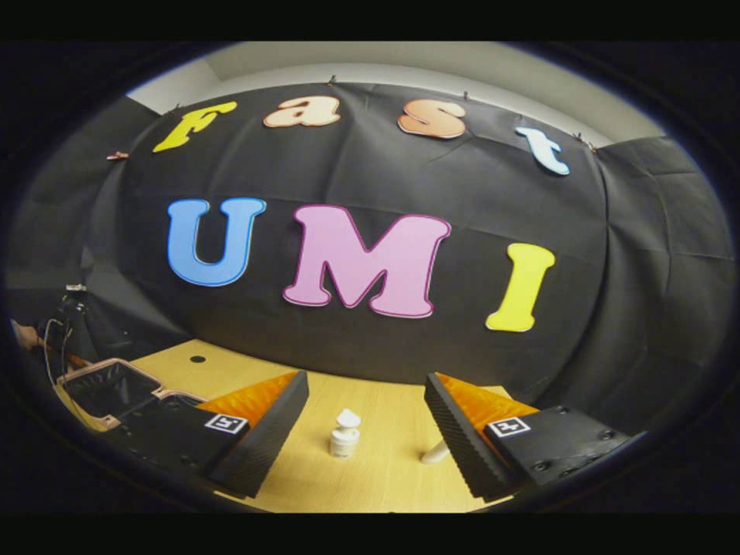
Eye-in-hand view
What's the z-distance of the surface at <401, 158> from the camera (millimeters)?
519 mm
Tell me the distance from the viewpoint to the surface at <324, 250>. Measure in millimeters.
557 mm
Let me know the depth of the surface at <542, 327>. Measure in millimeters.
580 mm
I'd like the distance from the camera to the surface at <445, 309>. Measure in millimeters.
579 mm
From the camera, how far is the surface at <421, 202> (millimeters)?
536 mm
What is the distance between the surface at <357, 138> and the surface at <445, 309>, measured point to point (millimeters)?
570 mm
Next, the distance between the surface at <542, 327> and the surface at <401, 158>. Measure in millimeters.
716 mm
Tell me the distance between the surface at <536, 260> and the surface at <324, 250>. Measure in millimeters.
596 mm
